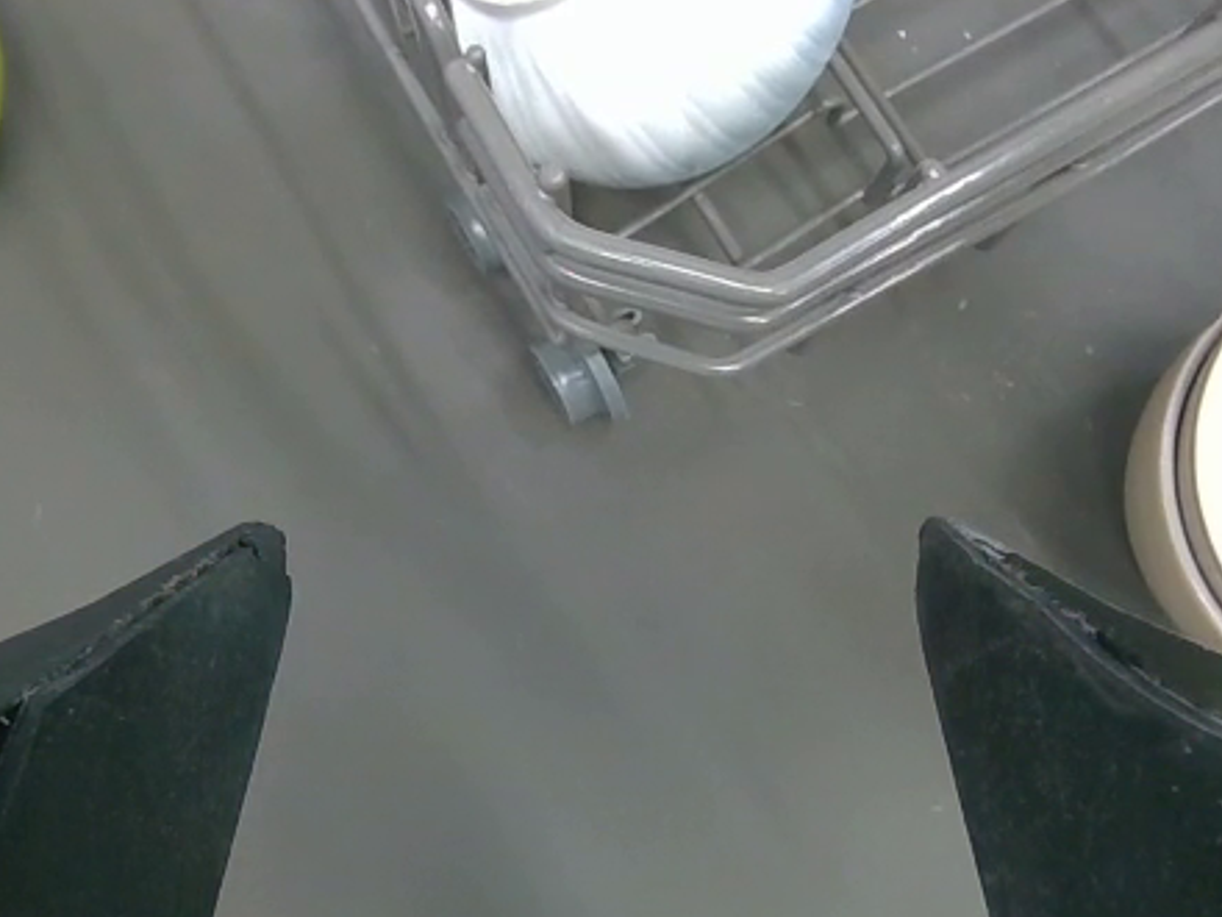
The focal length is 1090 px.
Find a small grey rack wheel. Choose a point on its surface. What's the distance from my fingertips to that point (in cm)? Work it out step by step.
Where the fingertips would meet: pixel (596, 550), depth ≈ 14.9 cm
Small grey rack wheel: pixel (579, 379), depth ≈ 29.7 cm
Ahead = object depth - fingertip depth = 29.7 - 14.9 = 14.8 cm
Right of the fingertips ≈ -0.4 cm
Down from the fingertips ≈ -2.8 cm
Straight-line distance = √(ahead² + right² + down²) = √(14.8² + (-0.4)² + (-2.8)²) = 15.1 cm
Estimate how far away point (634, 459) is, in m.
0.322
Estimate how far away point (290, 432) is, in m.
0.325
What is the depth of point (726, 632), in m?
0.312
